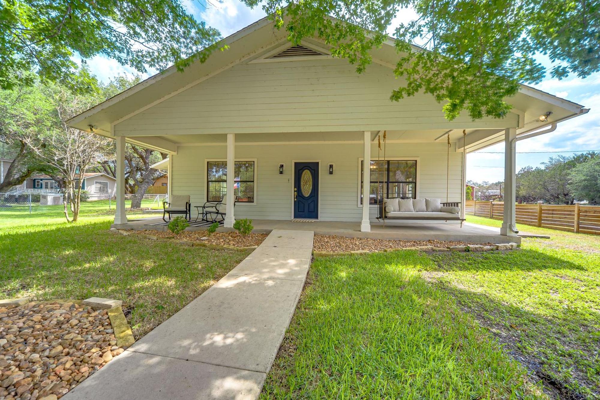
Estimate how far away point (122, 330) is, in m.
2.032
